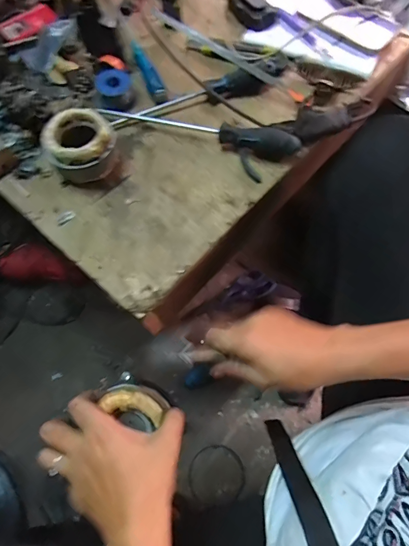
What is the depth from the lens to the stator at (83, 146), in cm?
52.3
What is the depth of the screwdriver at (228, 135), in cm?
55.0
